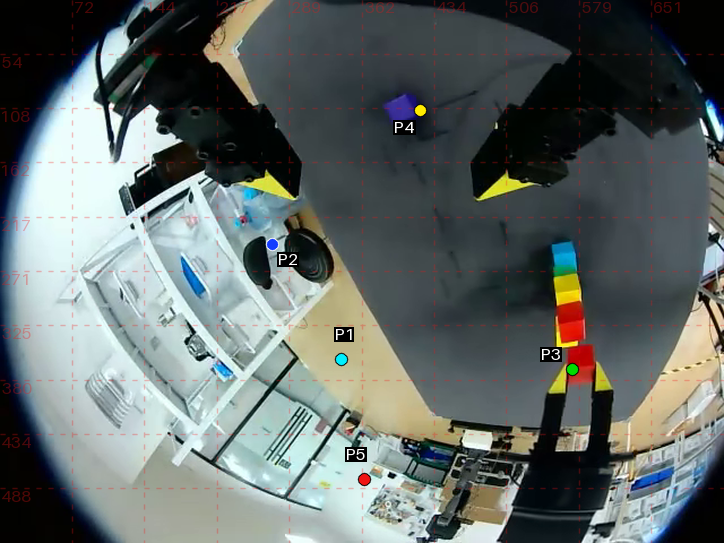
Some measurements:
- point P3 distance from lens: 163mm
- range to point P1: 2456mm
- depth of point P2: 1251mm
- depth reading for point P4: 230mm
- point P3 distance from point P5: 4052mm
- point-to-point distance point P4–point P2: 1207mm
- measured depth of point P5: 2786mm
